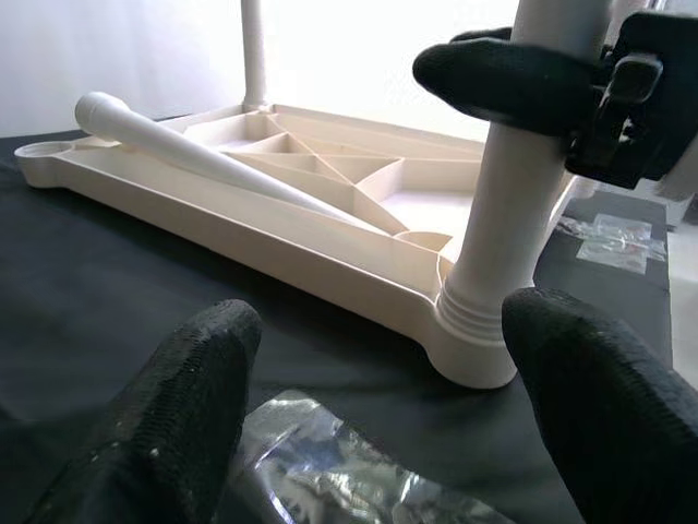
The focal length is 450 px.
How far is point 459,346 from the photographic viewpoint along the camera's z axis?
232 mm

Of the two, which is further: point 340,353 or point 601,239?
point 601,239

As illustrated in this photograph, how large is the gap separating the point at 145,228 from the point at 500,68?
0.31 meters

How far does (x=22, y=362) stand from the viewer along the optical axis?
0.747ft

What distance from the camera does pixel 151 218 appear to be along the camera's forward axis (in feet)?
1.21

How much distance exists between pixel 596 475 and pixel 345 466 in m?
0.14

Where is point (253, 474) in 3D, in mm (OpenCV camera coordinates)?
(-41, 86, 183)

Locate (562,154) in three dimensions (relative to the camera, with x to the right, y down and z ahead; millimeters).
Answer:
(84, -44, 179)

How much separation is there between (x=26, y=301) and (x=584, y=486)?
0.31 meters

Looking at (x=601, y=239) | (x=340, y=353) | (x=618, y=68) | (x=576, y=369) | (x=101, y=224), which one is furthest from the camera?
(x=601, y=239)

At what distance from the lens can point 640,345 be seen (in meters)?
0.07

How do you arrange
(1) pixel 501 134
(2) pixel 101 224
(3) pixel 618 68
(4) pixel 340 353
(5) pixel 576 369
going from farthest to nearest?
(2) pixel 101 224 → (4) pixel 340 353 → (1) pixel 501 134 → (3) pixel 618 68 → (5) pixel 576 369

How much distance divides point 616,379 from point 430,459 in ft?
0.50

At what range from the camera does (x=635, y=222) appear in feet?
1.70

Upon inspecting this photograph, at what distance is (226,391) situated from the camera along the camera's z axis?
7.8cm

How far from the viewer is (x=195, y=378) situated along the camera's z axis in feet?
0.22

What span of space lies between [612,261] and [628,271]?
1.9cm

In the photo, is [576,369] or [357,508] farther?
[357,508]

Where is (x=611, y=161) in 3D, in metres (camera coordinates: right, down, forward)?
(0.094, -0.037, 0.163)

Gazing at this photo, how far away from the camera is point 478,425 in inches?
8.64

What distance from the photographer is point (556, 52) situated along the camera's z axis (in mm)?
158

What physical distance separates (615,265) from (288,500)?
1.211 feet

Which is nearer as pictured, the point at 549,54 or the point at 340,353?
the point at 549,54
